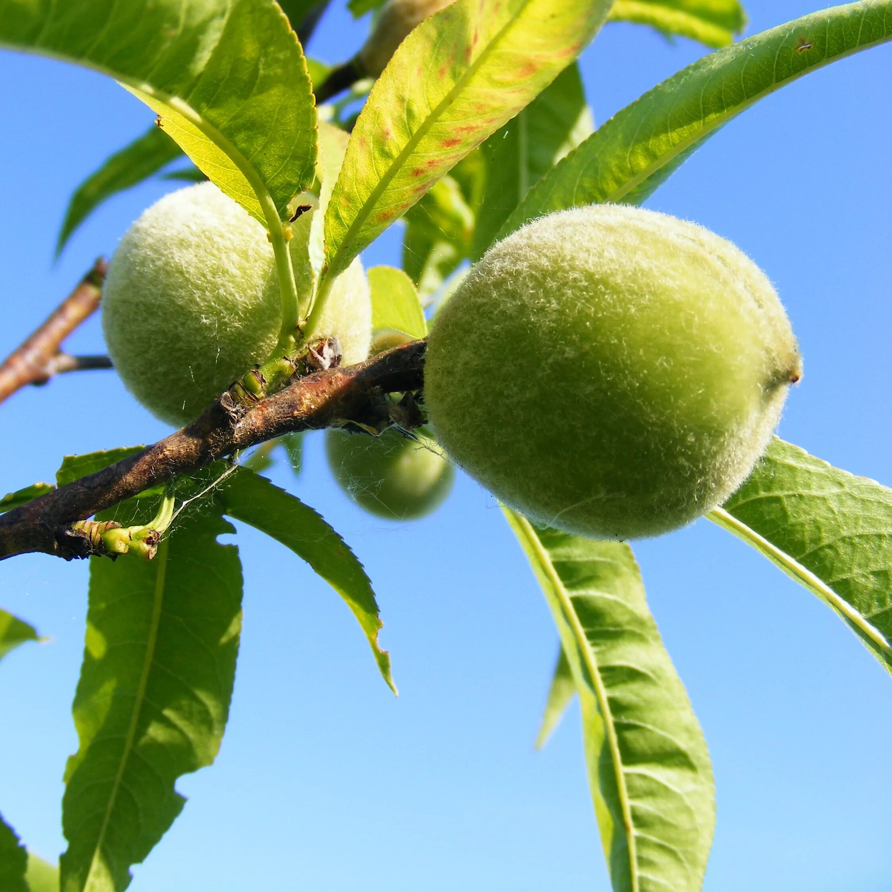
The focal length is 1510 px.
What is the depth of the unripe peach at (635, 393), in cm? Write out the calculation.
Opposite edges: (424, 372), (801, 372)
Physical size ≈ 4.2 cm
Size in pixels = 801 - 424 = 377 px
Distance = focal length * physical size / size in pixels = 1510 * 4.2 / 377 = 16.8 cm
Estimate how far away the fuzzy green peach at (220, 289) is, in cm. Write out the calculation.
Opposite edges: (101, 302), (370, 302)
Physical size ≈ 3.5 cm
Size in pixels = 370 - 101 = 269 px
Distance = focal length * physical size / size in pixels = 1510 * 3.5 / 269 = 19.6 cm
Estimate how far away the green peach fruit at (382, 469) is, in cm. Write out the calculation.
Opposite edges: (329, 468), (454, 468)
Physical size ≈ 2.1 cm
Size in pixels = 454 - 329 = 125 px
Distance = focal length * physical size / size in pixels = 1510 * 2.1 / 125 = 25.4 cm
